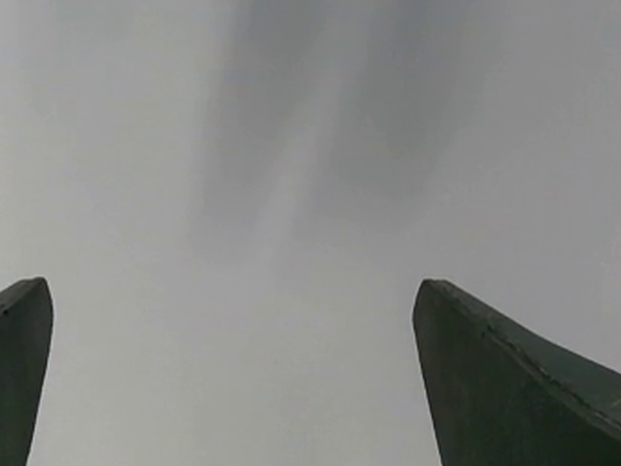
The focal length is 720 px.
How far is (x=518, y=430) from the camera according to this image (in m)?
0.100

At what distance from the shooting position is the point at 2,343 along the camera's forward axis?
11.1cm

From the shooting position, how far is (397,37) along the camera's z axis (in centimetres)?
21.5

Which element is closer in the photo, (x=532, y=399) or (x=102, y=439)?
(x=532, y=399)

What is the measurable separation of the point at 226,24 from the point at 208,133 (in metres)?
0.034

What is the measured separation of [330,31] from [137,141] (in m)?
0.070

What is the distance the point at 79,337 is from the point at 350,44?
14.1 cm

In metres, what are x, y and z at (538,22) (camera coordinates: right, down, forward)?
(0.063, -0.059, 0.211)

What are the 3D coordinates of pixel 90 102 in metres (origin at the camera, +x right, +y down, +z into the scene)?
(-0.072, -0.042, 0.227)

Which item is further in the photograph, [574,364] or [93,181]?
[93,181]

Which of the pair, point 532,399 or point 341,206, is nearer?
point 532,399

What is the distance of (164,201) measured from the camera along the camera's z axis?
0.236 m

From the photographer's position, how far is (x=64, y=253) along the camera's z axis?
0.245m

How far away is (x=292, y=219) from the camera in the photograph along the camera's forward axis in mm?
234

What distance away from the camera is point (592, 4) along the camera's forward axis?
20.8 cm

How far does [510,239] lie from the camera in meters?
0.230

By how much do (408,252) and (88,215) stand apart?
10.8 centimetres

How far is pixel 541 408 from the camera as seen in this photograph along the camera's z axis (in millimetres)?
93

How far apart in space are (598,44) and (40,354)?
0.563 feet

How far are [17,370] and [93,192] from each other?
0.128 m

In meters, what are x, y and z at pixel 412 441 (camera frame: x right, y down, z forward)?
(0.036, 0.075, 0.256)
